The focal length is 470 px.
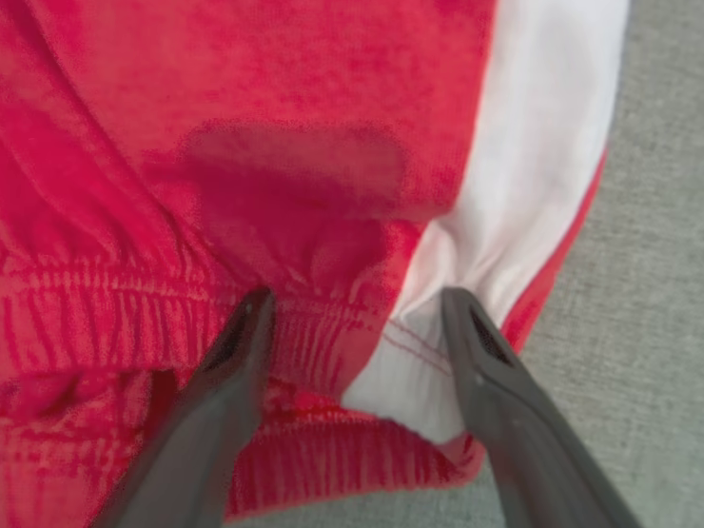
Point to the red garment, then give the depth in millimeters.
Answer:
[284,48], 92 millimeters

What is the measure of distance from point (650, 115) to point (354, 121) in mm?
64

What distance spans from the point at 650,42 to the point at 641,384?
0.074 meters

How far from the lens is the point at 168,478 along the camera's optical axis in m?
0.065

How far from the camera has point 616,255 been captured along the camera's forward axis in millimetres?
98

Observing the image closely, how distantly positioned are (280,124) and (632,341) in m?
0.087

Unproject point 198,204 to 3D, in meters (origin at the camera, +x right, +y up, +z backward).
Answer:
(-0.032, 0.012, -0.098)

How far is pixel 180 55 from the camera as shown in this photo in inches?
3.62

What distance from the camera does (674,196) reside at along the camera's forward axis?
9.7 cm

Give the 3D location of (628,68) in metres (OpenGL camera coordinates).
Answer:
(0.059, 0.042, -0.095)

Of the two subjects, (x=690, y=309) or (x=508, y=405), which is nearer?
(x=508, y=405)

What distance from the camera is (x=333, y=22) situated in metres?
0.091

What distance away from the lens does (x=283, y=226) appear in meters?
0.099

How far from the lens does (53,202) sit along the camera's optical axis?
97 millimetres

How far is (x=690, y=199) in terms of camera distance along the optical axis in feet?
0.320

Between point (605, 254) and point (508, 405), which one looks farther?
point (605, 254)

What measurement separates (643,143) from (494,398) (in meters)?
0.064
